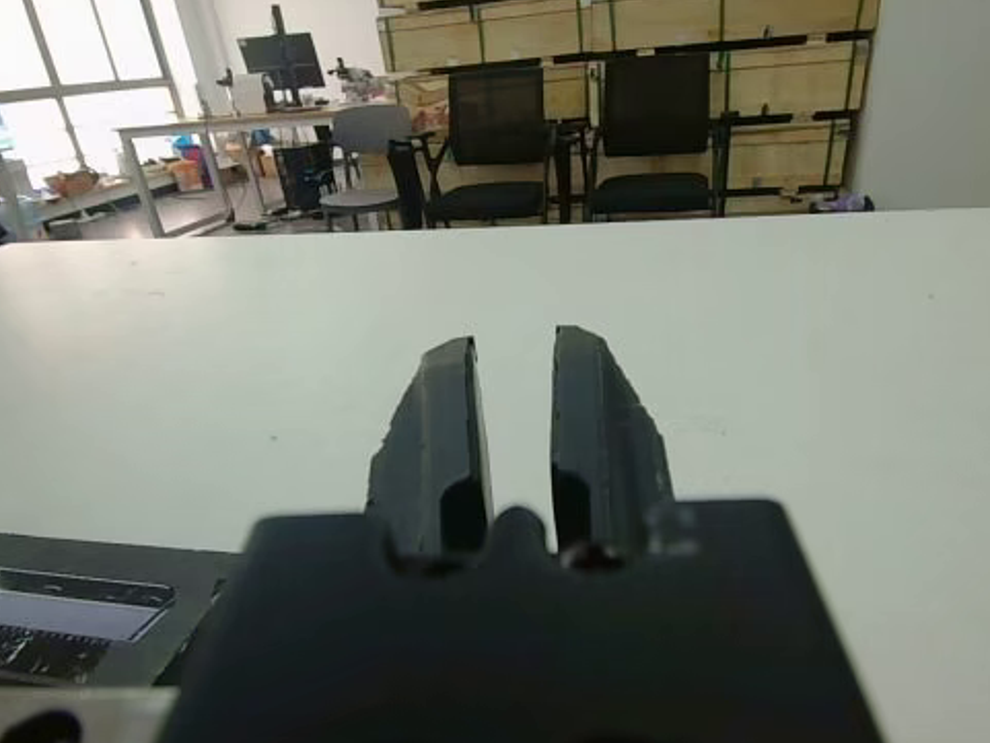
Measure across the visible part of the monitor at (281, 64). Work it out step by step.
Actual span ~ 27.8 cm
Endpoints: (280, 36), (283, 89)
Apparent span = sqrt((283 - 280)**2 + (89 - 36)**2) = 53 px
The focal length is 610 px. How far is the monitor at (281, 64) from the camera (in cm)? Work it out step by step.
Distance = focal length * actual span / apparent span = 610 * 27.8 / 53 = 320.0 cm
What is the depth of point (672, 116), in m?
2.25
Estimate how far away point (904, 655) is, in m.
0.18
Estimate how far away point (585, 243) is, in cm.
61.4
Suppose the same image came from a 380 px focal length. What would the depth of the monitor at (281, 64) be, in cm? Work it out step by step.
Distance = focal length * actual span / apparent span = 380 * 27.8 / 53 = 199.3 cm
